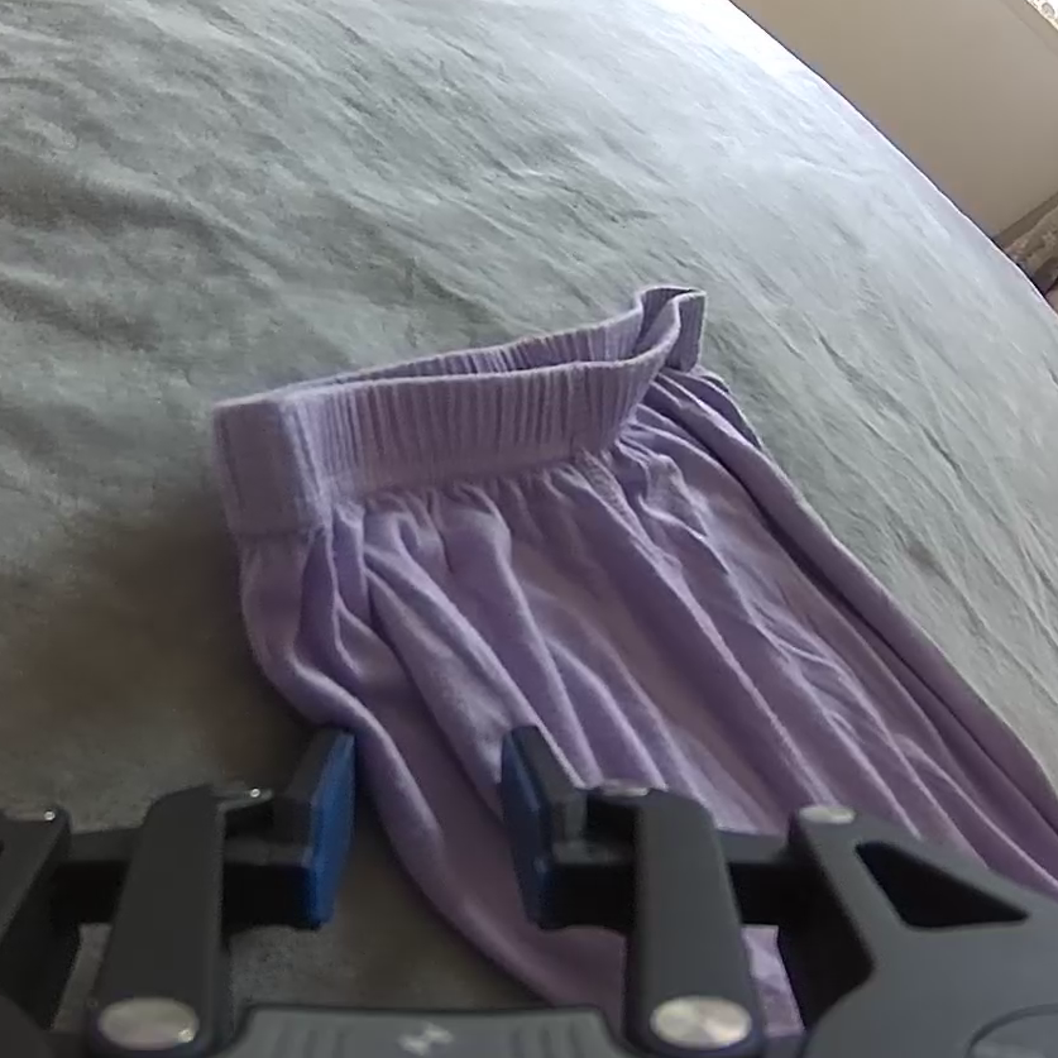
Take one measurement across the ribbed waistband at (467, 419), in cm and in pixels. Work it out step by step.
Real span ≈ 2.9 cm
Edges: (450, 352), (483, 476)
Apparent span = √((483 - 450)² + (476 - 352)²) = 128 px
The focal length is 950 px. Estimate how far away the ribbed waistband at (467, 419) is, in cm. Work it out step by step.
Depth = focal length × real span / apparent span = 950 × 2.9 / 128 = 21.5 cm
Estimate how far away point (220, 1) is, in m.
0.33
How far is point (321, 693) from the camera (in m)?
0.16
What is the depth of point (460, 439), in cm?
20.5
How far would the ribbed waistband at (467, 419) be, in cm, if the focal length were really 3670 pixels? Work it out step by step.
Depth = focal length × real span / apparent span = 3670 × 2.9 / 128 = 83.1 cm
